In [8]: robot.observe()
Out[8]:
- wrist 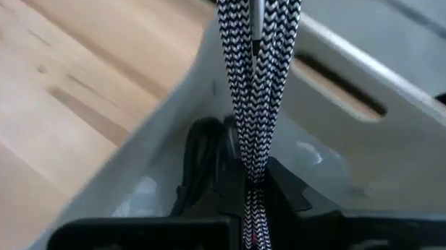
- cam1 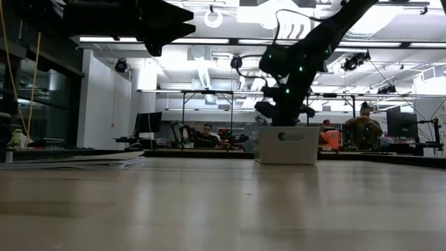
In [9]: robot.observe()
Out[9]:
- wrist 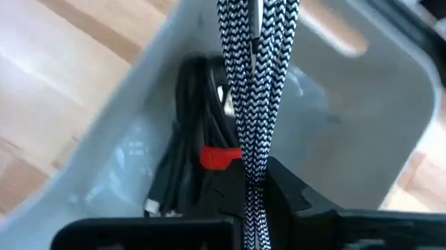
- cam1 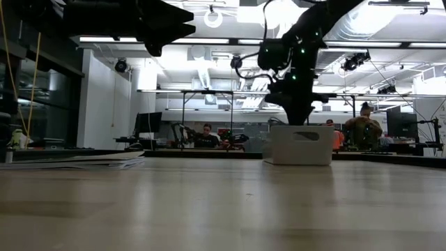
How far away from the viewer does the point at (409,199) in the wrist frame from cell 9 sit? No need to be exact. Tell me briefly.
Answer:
Around 20 cm.
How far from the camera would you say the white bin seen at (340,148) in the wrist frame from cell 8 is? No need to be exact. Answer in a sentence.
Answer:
I'd estimate 17 cm.
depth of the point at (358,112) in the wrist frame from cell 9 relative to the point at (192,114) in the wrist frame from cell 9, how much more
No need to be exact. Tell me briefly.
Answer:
About 3 cm.
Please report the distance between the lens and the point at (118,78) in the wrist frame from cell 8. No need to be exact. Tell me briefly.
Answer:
Looks like 18 cm.
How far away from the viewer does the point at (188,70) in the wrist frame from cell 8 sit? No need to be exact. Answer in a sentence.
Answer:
The camera is 18 cm from the point at (188,70) in the wrist frame from cell 8.
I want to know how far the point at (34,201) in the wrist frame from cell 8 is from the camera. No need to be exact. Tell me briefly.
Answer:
Looks like 15 cm.
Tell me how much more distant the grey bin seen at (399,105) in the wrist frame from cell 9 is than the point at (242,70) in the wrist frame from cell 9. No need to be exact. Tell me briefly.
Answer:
Close to 12 cm.
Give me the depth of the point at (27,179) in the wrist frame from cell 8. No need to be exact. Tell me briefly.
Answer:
15 cm, roughly.
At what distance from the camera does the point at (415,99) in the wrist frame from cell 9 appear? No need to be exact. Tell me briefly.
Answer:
Roughly 20 cm.
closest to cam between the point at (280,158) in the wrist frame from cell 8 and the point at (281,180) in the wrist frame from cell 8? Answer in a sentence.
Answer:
That would be the point at (281,180) in the wrist frame from cell 8.
